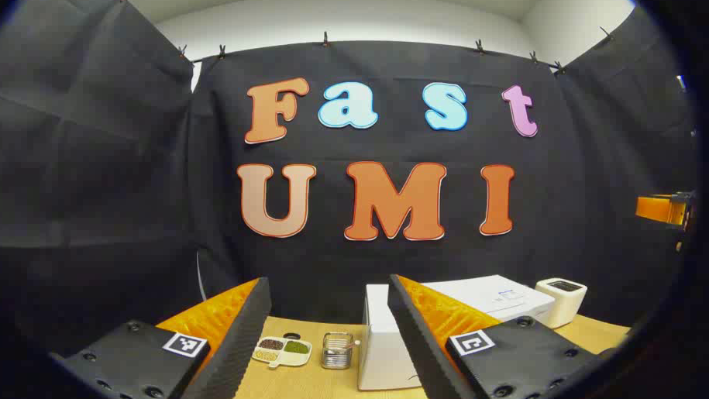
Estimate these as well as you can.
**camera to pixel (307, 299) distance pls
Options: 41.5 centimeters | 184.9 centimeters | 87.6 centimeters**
87.6 centimeters

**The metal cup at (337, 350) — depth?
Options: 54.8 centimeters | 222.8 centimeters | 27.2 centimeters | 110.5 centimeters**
54.8 centimeters

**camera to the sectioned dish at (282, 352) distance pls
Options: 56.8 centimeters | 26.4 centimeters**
56.8 centimeters

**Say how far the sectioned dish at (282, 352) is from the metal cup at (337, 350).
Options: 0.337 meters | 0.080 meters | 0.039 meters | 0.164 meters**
0.164 meters

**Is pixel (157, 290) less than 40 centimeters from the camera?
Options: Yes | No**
No

